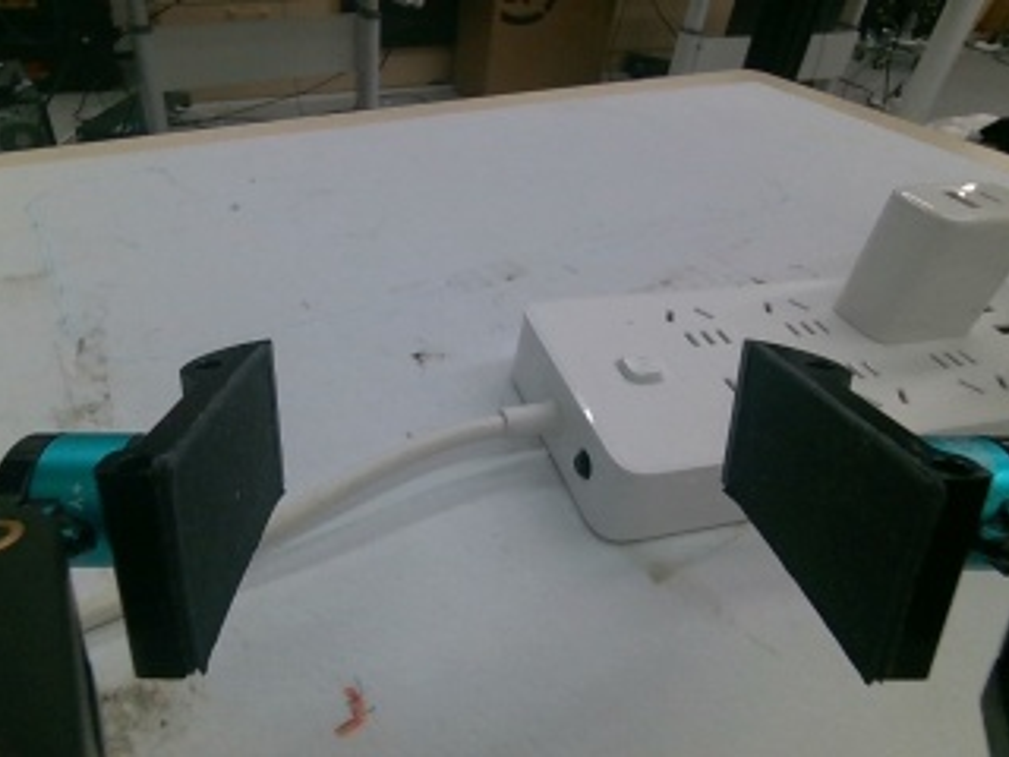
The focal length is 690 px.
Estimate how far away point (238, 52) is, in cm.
179.0
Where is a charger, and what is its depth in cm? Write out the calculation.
Position in the image: (931, 260)
Endpoints: (880, 341), (984, 184)
Span in pixels = sqrt((984 - 880)^2 + (341 - 184)^2) = 188 px
True span ≈ 6.1 cm
Distance = focal length * true span / span in pixels = 690 * 6.1 / 188 = 22.4 cm
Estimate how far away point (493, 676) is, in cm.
16.9
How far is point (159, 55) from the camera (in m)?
1.680
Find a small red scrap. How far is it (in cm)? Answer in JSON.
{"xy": [354, 708], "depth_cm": 16.1}
